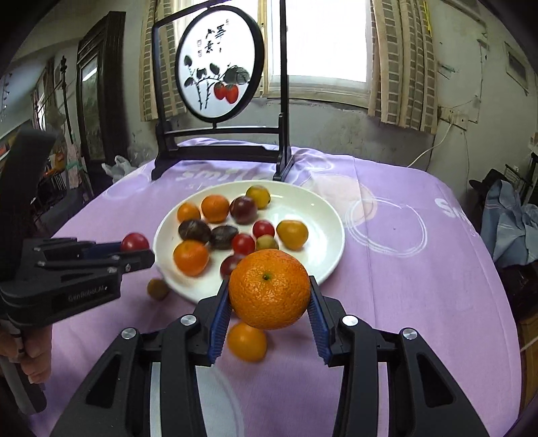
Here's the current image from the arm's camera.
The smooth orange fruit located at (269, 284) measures 41 mm across.
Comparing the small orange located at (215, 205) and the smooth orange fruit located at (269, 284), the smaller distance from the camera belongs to the smooth orange fruit.
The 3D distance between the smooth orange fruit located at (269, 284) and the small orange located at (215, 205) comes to 230 mm.
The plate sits 341 mm from the camera.
